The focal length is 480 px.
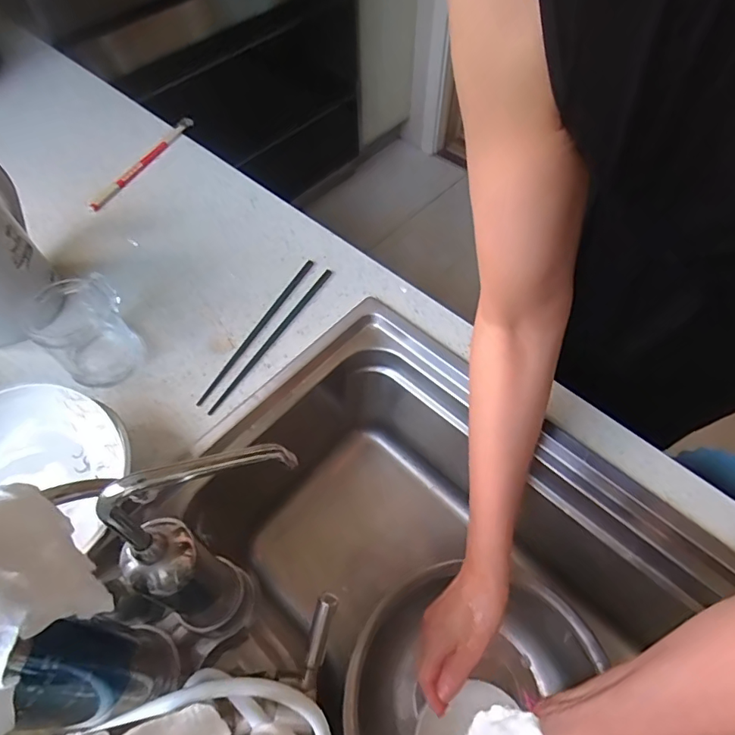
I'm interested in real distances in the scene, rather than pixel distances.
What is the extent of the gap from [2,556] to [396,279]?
52.4 centimetres

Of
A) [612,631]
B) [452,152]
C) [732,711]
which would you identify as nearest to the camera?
[732,711]

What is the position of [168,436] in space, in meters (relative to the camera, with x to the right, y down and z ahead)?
(-0.212, 0.074, 0.514)

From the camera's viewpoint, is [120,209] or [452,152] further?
[452,152]

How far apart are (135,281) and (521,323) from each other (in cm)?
48.6

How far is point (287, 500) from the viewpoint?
654mm

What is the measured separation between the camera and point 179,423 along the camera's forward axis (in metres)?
0.521

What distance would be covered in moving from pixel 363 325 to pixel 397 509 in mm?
285

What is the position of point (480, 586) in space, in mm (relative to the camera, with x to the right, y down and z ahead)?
(101, 197, 433)

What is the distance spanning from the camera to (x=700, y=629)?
1.141 ft

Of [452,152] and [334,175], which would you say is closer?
[334,175]

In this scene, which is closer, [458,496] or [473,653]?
[473,653]

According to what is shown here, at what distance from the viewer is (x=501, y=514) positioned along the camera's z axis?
43.2cm

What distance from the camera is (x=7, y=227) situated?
0.523 meters

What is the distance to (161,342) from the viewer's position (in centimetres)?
57.6

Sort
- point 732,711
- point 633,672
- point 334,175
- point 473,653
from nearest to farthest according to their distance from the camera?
1. point 732,711
2. point 633,672
3. point 473,653
4. point 334,175

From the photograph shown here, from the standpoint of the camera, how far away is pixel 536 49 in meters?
0.219

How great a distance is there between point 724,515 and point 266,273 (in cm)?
58.0

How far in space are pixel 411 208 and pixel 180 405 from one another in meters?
1.691

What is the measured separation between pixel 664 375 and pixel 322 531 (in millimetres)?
498

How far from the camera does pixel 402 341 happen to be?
1.923ft

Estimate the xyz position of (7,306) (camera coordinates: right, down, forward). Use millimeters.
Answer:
(-409, -69, 547)

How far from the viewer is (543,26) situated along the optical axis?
21.1 cm
